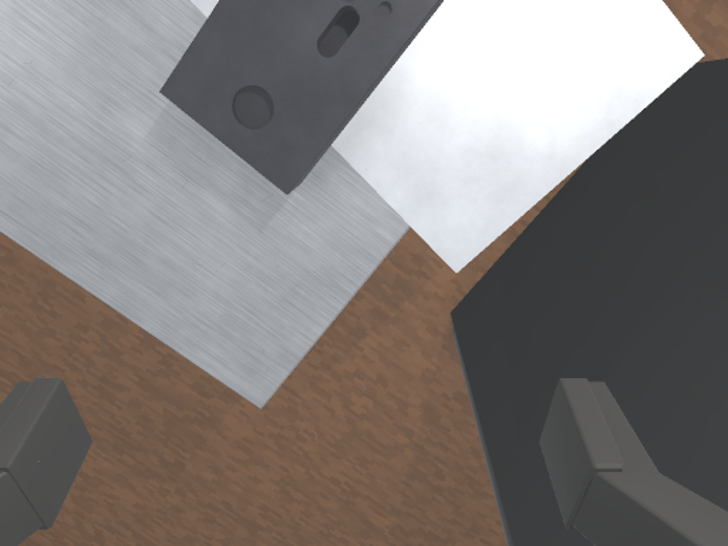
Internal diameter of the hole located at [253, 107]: 3 cm
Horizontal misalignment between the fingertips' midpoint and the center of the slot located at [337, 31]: 11 cm
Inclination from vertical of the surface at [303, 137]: 90°
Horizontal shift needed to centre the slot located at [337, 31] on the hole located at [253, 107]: 8 cm
